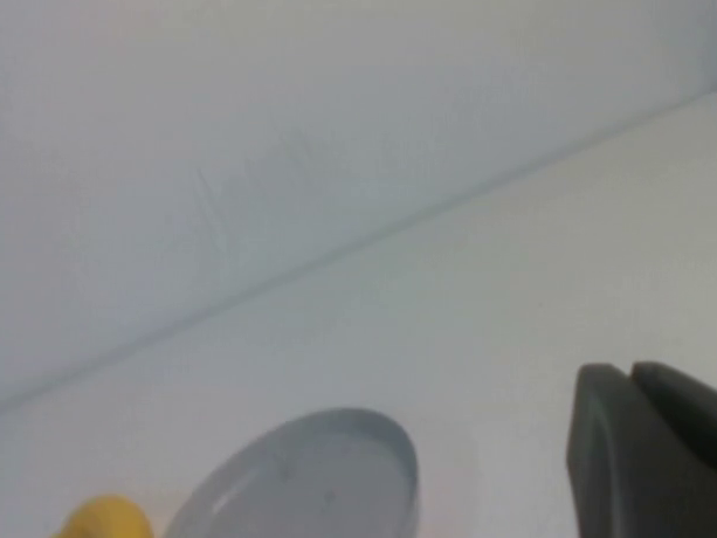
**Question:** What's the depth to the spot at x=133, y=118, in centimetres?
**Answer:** Around 58.3 centimetres

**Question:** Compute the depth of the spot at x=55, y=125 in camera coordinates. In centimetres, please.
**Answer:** Around 56.9 centimetres

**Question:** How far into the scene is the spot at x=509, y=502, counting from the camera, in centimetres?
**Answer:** Around 35.9 centimetres

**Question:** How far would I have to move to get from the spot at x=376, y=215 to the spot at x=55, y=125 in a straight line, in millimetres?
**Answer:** Around 293 millimetres

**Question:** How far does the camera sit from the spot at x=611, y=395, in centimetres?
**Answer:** Around 10.2 centimetres

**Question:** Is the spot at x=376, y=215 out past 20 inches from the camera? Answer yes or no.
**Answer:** Yes

